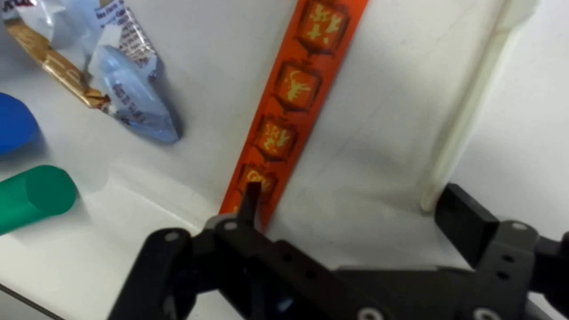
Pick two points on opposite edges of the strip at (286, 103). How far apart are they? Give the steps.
Actual size ≈ 2.8 cm
Endpoints: (263, 94), (317, 116)
Size in the image = √((317 − 263)² + (116 − 94)²) = 58 px
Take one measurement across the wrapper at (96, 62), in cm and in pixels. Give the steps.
Actual size ≈ 4.4 cm
Endpoints: (71, 92), (135, 18)
Size in the image = √((135 − 71)² + (92 − 18)²) = 98 px
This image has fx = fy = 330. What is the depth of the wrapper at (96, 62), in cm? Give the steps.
Distance from the camera = focal length × actual size ÷ size in the image = 330 × 4.4 ÷ 98 = 14.8 cm
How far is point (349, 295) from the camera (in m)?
0.075
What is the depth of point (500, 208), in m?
0.158
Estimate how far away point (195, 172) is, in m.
0.179
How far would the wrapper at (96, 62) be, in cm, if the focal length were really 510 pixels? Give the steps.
Distance from the camera = focal length × actual size ÷ size in the image = 510 × 4.4 ÷ 98 = 22.9 cm
